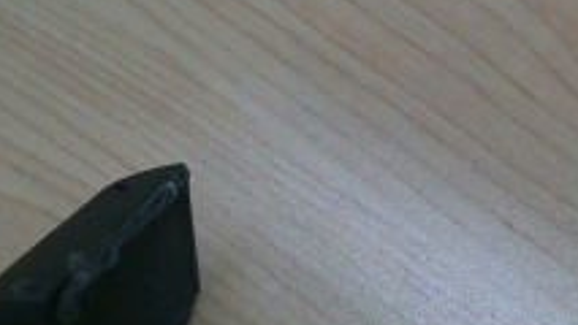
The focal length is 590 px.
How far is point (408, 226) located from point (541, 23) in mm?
55

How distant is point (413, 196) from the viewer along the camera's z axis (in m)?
0.106

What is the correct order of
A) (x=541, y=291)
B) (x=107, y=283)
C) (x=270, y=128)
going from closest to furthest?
(x=107, y=283), (x=541, y=291), (x=270, y=128)

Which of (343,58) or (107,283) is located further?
(343,58)

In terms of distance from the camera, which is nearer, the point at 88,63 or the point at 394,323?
the point at 394,323

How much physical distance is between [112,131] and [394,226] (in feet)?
0.194

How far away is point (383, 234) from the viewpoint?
104mm

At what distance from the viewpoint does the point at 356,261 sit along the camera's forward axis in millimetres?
102

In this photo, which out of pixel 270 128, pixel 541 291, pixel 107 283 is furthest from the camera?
pixel 270 128

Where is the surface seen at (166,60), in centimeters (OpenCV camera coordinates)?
(-2.5, -2.1, 13.0)

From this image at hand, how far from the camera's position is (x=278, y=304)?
101 mm

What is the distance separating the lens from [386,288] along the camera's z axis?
99 millimetres

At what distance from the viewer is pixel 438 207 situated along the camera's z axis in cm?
10.4

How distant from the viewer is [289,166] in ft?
0.372

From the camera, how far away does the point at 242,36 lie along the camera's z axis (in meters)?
0.130

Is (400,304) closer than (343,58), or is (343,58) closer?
(400,304)

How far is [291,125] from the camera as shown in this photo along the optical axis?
0.386ft

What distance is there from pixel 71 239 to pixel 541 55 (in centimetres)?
9.4

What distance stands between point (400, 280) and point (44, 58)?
8.9 centimetres

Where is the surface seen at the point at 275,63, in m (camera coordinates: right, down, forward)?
(-0.002, -0.021, 0.125)

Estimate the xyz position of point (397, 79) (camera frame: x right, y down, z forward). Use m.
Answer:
(0.022, -0.017, 0.119)

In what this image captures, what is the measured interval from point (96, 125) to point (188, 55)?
0.023 m

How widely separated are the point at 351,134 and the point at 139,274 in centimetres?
5.5
